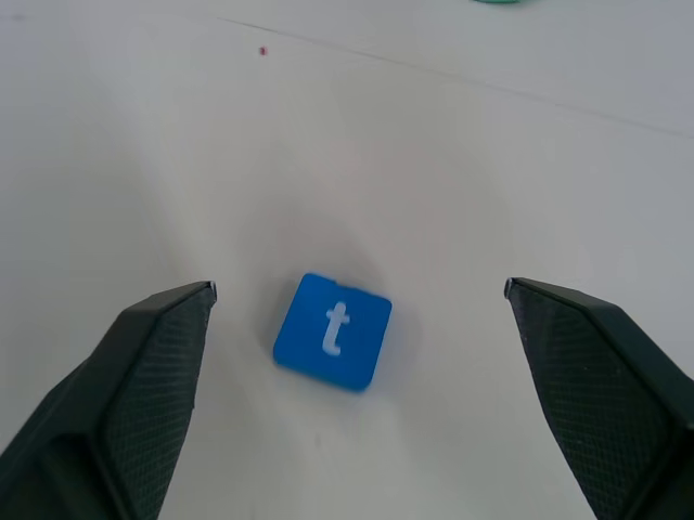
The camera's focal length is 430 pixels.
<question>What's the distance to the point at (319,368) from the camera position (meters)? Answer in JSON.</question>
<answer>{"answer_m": 0.129}</answer>
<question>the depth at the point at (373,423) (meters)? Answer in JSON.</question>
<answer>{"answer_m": 0.137}</answer>
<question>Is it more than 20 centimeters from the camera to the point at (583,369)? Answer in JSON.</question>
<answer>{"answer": false}</answer>
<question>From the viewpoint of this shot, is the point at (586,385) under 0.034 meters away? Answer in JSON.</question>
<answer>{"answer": false}</answer>
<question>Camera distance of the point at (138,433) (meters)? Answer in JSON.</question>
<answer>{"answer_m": 0.063}</answer>
